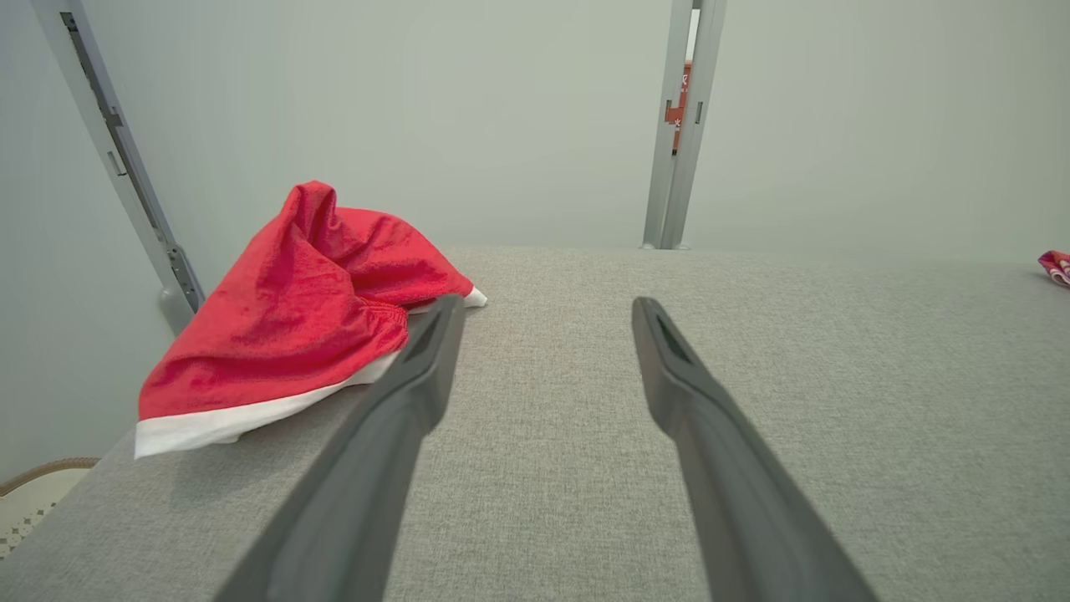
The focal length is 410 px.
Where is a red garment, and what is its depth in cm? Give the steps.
Location: (303, 316)
Opposite edges: (140, 420), (412, 228)
Size in pixels = sqrt((412 - 140)^2 + (420 - 228)^2) = 333 px
Actual size: about 20.4 cm
Distance from the camera = focal length * actual size / size in pixels = 410 * 20.4 / 333 = 25.1 cm
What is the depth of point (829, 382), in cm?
27.3
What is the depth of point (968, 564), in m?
0.18
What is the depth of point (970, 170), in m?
0.70
